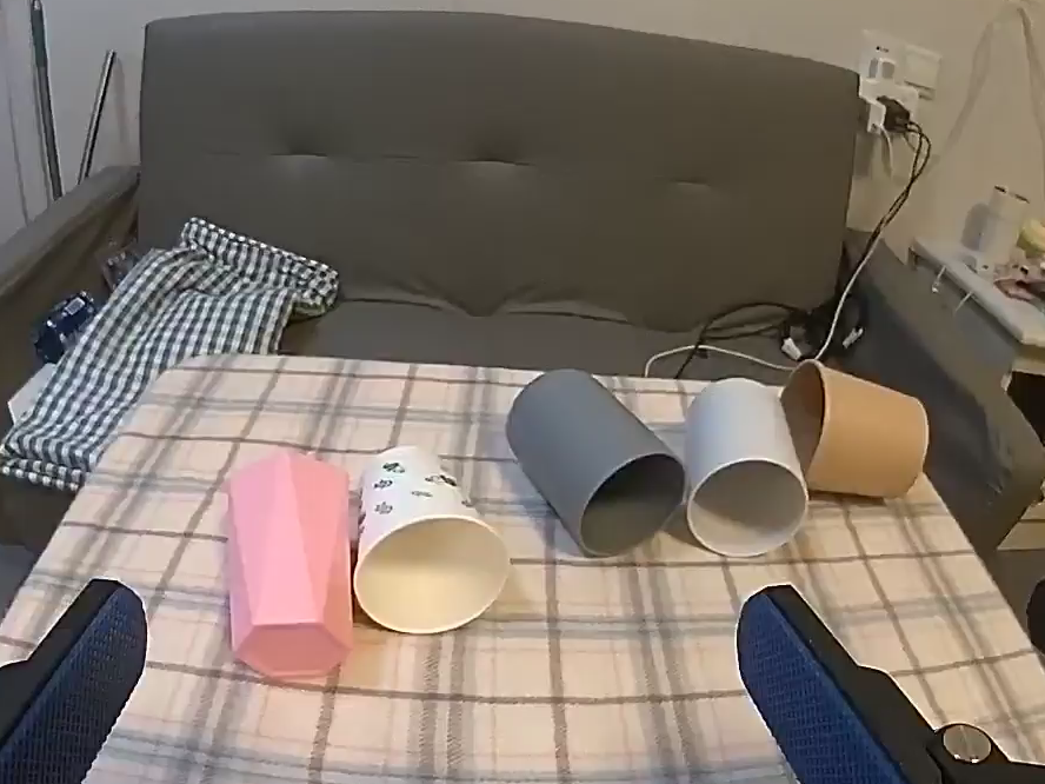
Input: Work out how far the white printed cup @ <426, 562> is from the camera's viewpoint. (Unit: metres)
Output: around 0.349 metres
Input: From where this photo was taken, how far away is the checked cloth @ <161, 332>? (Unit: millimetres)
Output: around 889 millimetres
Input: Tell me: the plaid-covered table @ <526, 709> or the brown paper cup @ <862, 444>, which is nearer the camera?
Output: the plaid-covered table
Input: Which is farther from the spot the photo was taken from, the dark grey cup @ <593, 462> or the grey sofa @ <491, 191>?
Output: the grey sofa
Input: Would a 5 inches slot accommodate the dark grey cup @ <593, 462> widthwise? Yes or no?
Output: yes
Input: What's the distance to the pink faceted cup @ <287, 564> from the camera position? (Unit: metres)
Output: around 0.305 metres
